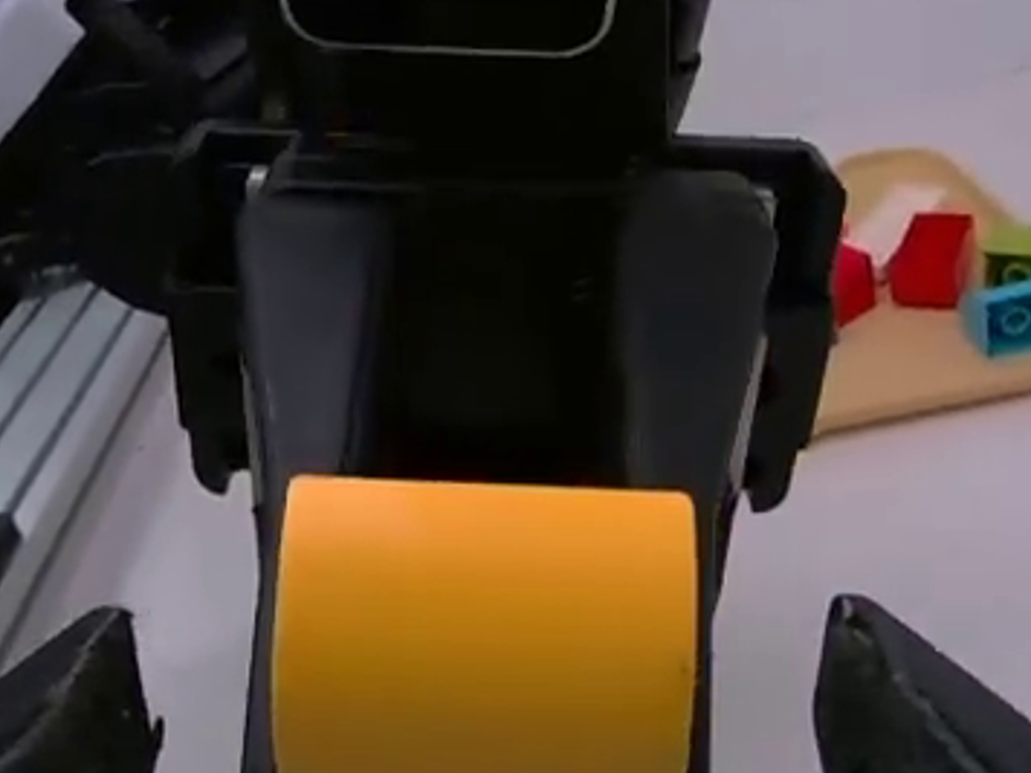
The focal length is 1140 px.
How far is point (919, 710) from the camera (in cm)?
7.2
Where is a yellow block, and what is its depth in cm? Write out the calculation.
Position in the image: (482, 641)
Opposite edges: (274, 696), (691, 716)
Size in the image = sqrt((691 - 274)^2 + (716 - 696)^2) = 417 px
Real size ≈ 3.1 cm
Depth = focal length * real size / size in the image = 1140 * 3.1 / 417 = 8.5 cm
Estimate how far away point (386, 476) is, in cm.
12.7
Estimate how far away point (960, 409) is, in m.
0.504
